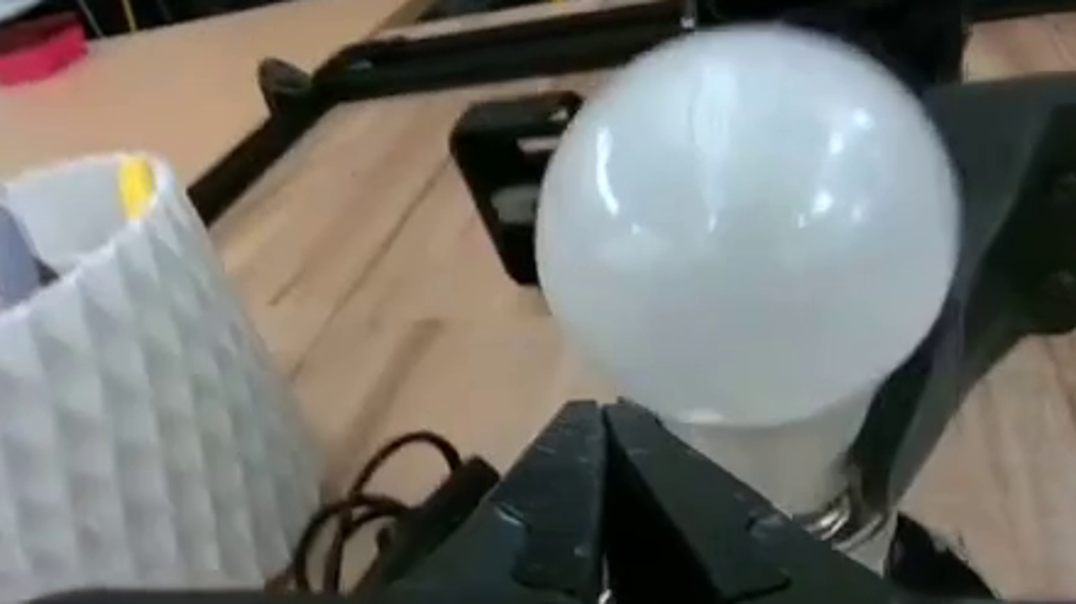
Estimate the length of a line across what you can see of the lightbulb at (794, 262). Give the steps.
True size ≈ 5.6 cm
Edge pixels: (578, 118), (916, 343)
Apparent size = sqrt((916 - 578)^2 + (343 - 118)^2) = 406 px
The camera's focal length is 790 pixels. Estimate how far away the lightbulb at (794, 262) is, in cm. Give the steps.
Depth = focal length * true size / apparent size = 790 * 5.6 / 406 = 10.9 cm
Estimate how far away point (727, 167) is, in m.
0.101
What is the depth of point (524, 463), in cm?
8.5
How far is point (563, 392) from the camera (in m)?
0.294
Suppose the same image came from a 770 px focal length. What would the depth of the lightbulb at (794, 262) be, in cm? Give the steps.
Depth = focal length * true size / apparent size = 770 * 5.6 / 406 = 10.6 cm
